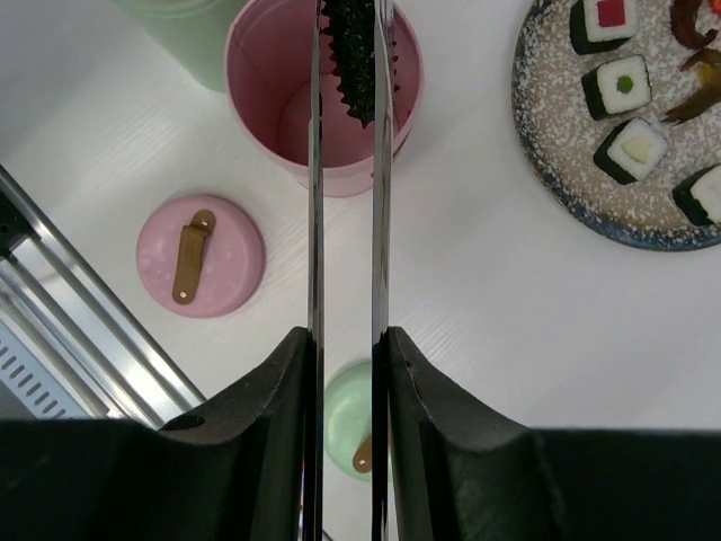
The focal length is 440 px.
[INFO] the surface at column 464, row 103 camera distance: 14.9 inches
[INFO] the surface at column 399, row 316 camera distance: 15.5 inches
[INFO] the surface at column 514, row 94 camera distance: 14.1 inches
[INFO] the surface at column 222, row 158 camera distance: 15.2 inches
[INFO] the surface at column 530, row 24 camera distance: 13.9 inches
